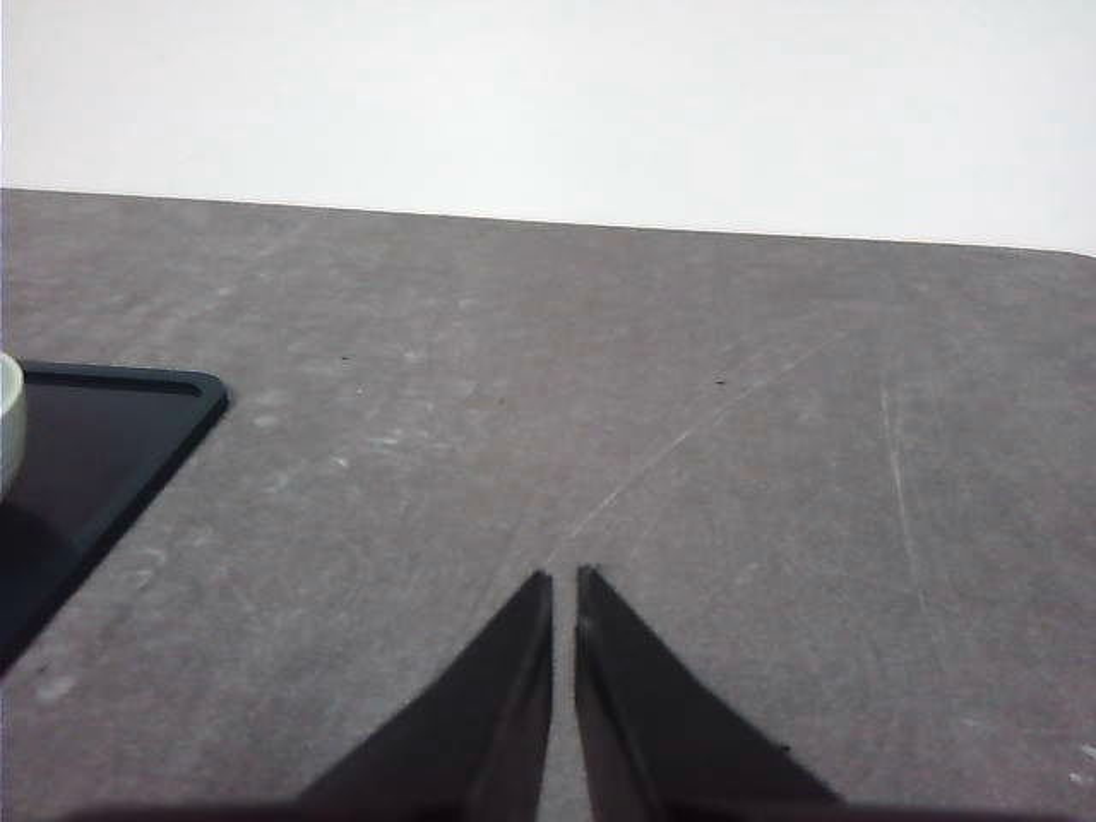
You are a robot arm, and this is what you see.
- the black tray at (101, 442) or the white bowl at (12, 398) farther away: The black tray
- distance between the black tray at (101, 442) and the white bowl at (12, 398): 84 millimetres
